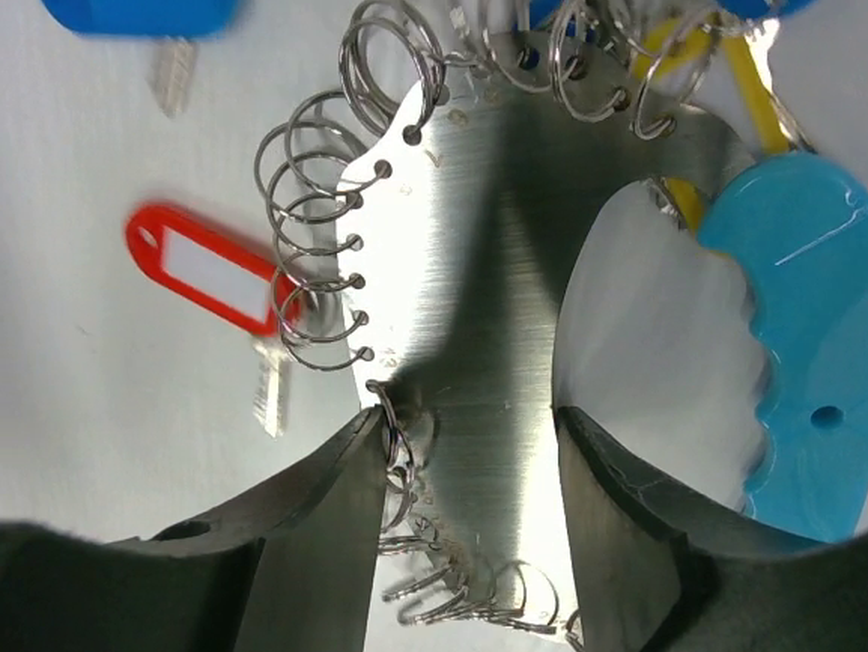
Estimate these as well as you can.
Input: What's the spatial distance between the blue-headed key seen at [92, 11] and the red key tag seen at [191, 259]? Roughly is fine.
Output: 6 cm.
Input: The red key tag — how long is it? Roughly is fine.
Output: 4 cm.
Input: what depth is the red key tag at
Roughly is fine.
Output: 15 cm.
Input: Estimate the camera's range to the blue-headed key seen at [92, 11]. Roughly is fine.
Output: 12 cm.
